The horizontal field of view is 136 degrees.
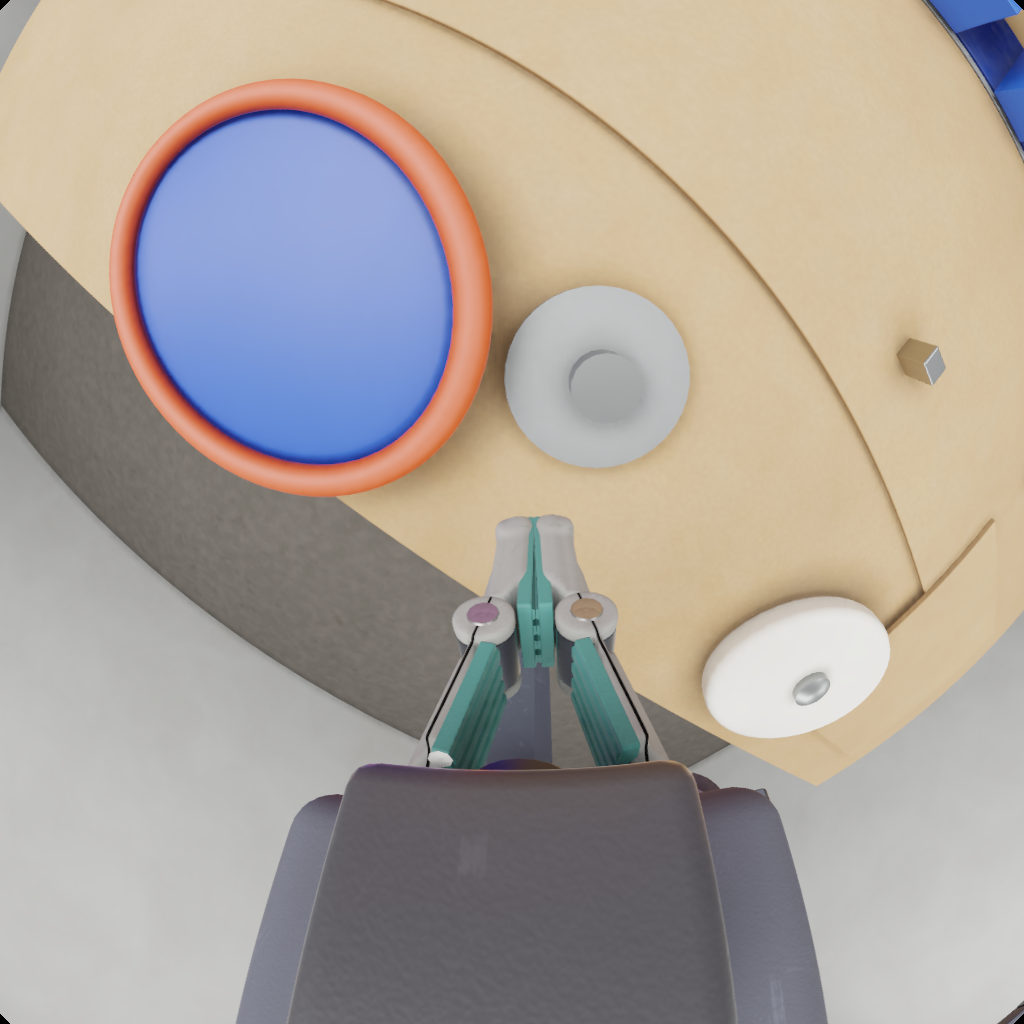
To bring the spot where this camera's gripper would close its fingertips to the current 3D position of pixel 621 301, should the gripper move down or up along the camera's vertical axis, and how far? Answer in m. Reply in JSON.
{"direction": "up", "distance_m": 0.144}

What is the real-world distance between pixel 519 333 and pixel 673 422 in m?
0.115

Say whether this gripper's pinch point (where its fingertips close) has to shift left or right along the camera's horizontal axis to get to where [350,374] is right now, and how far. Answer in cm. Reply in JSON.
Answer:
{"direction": "left", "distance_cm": 10.6}

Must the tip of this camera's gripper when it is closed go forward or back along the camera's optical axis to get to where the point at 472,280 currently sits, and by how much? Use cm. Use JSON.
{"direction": "forward", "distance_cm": 6.7}

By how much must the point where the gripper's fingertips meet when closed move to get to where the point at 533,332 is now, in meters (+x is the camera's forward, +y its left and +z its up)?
(0.108, -0.005, 0.126)

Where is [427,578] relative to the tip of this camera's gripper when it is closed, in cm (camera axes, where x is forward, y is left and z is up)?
(123.0, 28.0, -19.6)

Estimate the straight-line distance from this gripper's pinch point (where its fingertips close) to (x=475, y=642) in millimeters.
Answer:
45

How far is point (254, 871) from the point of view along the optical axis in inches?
36.38

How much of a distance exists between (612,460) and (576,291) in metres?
0.113

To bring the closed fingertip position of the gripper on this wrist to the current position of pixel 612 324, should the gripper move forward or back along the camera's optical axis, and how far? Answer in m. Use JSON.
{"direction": "forward", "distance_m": 0.101}

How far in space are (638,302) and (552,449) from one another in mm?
110

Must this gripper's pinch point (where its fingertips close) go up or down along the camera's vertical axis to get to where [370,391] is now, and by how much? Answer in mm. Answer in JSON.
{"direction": "up", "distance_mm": 92}

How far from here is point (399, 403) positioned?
0.250 meters

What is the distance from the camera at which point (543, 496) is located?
1.039 feet

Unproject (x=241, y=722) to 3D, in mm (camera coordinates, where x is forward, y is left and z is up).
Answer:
(1322, 1059, -824)

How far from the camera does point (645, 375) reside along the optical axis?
0.818 feet

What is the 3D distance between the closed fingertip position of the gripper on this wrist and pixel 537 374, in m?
0.156

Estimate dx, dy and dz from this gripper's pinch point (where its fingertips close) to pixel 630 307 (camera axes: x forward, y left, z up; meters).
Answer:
(0.097, -0.063, 0.141)

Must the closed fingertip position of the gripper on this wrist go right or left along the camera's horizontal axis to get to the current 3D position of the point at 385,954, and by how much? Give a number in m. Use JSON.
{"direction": "left", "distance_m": 0.016}

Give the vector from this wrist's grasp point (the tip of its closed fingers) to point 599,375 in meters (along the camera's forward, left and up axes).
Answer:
(0.099, -0.042, 0.096)
